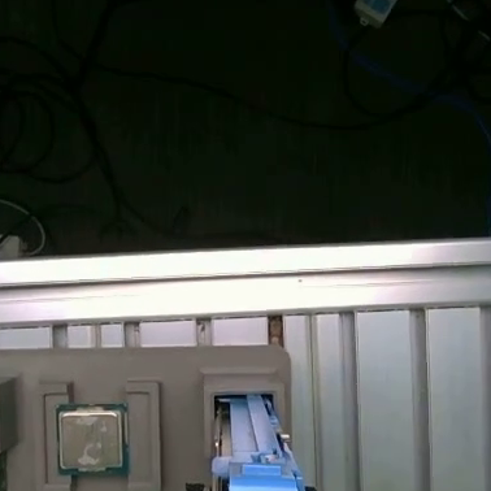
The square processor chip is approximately 1.4 inches in width.
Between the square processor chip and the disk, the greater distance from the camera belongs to the square processor chip.
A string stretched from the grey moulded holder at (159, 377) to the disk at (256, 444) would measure 4.7 inches.
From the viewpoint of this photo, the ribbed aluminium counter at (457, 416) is 11.5 inches away.
